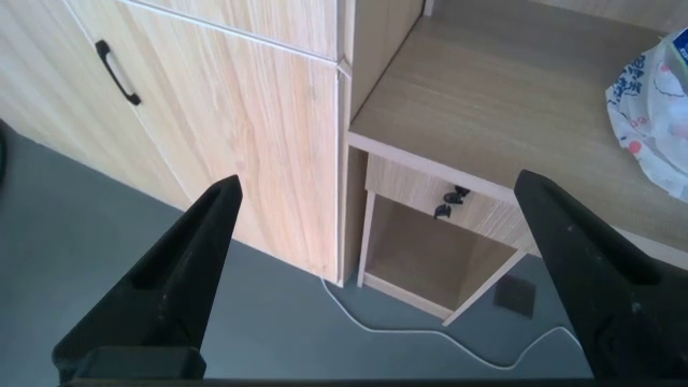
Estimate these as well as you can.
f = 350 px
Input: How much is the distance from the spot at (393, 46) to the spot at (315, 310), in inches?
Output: 30.1 inches.
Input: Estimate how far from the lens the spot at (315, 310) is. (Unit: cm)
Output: 104.4 centimeters.
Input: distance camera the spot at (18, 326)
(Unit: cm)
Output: 106.5 centimeters.
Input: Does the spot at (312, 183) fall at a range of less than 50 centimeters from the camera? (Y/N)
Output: N.
